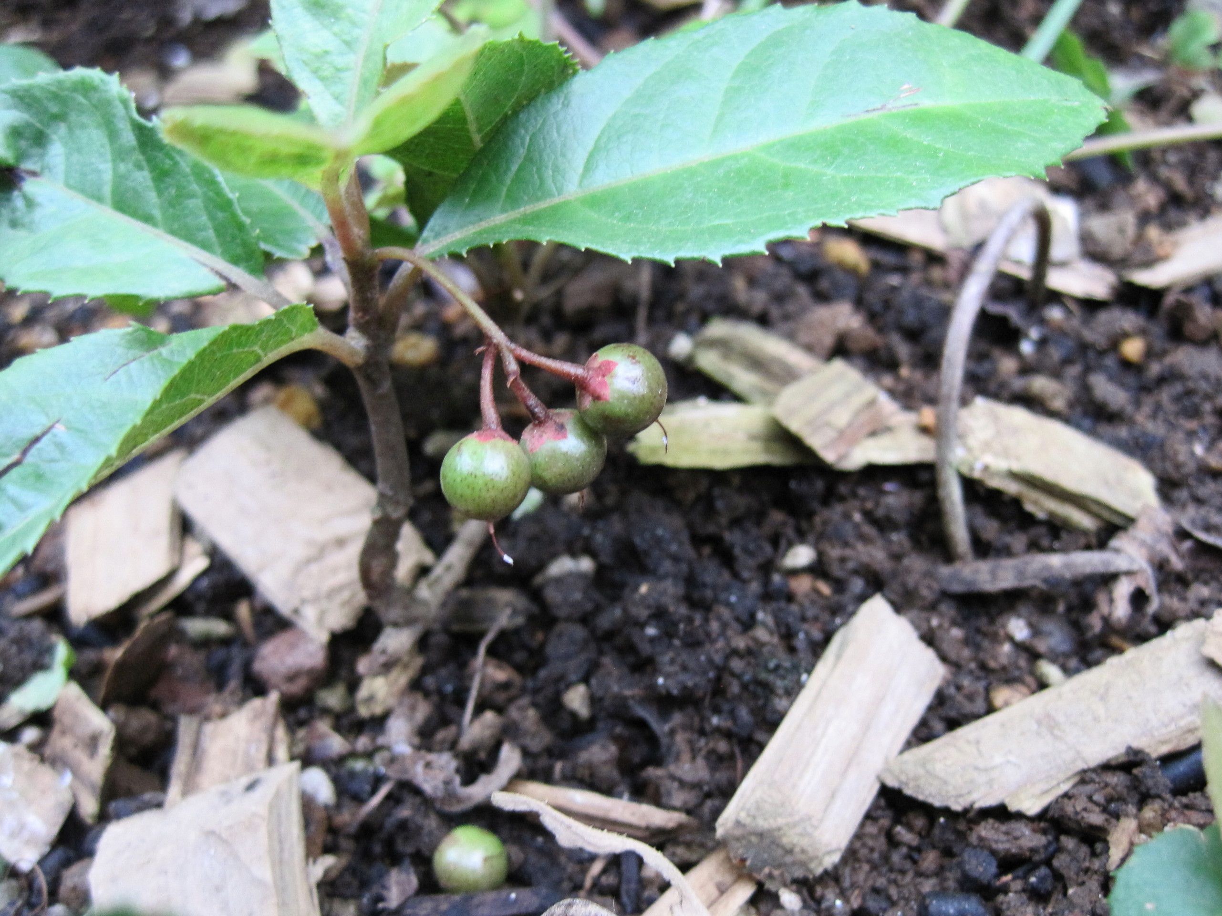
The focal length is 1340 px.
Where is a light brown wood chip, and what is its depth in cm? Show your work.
Position in the image: (833, 747)
Opposite edges: (754, 872), (908, 623)
Span in pixels = √((908 - 754)² + (872 - 623)²) = 293 px
Actual span ≈ 2.5 cm
Depth = focal length · actual span / span in pixels = 1340 · 2.5 / 293 = 11.4 cm
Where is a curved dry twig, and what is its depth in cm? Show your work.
Position in the image: (959, 356)
Opposite edges: (955, 556), (1018, 202)
Span in pixels = √((1018 - 955)² + (556 - 202)²) = 360 px
Actual span ≈ 3.5 cm
Depth = focal length · actual span / span in pixels = 1340 · 3.5 / 360 = 13.0 cm
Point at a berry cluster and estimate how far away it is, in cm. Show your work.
Position in the image: (551, 433)
Opposite edges: (446, 494), (657, 362)
Span in pixels = √((657 - 446)² + (494 - 362)²) = 249 px
Actual span ≈ 1.8 cm
Depth = focal length · actual span / span in pixels = 1340 · 1.8 / 249 = 9.7 cm
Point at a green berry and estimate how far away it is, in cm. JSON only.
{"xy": [622, 390], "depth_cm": 9.6}
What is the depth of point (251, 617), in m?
0.136
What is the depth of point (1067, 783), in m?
0.111
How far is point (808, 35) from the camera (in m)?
0.108
